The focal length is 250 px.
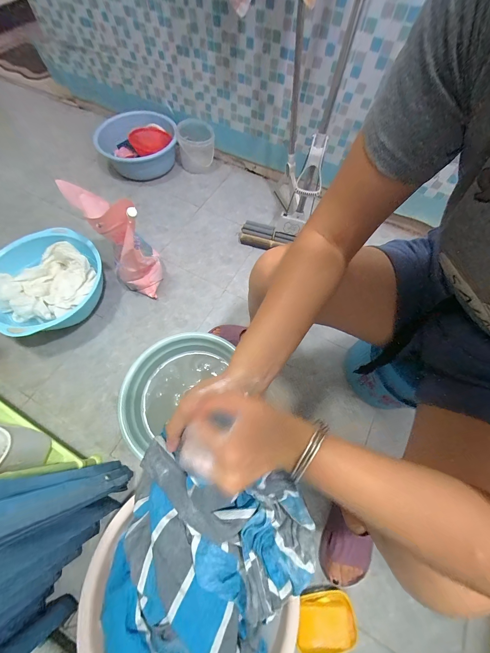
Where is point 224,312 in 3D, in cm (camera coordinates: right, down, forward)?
(-7.1, -4.7, 84.5)

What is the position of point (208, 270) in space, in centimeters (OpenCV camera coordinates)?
(-13.8, -21.1, 92.7)

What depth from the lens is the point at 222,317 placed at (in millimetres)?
836

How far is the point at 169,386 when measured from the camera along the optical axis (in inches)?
27.24

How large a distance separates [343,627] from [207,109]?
162.3 cm

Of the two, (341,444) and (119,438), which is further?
(119,438)

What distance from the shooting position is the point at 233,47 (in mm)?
811

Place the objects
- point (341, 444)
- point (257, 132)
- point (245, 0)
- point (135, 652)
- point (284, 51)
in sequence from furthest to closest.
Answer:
point (257, 132) > point (284, 51) > point (245, 0) > point (135, 652) > point (341, 444)

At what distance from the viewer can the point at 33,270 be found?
31.19 inches

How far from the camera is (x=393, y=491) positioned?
0.693 ft

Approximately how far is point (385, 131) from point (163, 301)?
30.52 inches

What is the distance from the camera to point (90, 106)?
145.7 cm

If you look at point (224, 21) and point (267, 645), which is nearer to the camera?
point (267, 645)

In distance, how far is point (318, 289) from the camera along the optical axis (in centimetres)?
29.5

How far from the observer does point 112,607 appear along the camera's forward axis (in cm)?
43.2

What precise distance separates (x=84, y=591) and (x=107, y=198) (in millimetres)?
1346

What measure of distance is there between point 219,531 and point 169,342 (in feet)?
1.416

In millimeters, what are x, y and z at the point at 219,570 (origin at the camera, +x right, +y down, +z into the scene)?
(-42, 405, 408)

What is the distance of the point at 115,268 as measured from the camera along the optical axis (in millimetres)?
923

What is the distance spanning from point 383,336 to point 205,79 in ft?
3.754

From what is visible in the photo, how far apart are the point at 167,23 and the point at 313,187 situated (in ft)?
2.542

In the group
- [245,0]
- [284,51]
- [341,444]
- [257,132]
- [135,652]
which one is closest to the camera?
[341,444]

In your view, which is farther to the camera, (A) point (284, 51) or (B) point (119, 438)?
(A) point (284, 51)
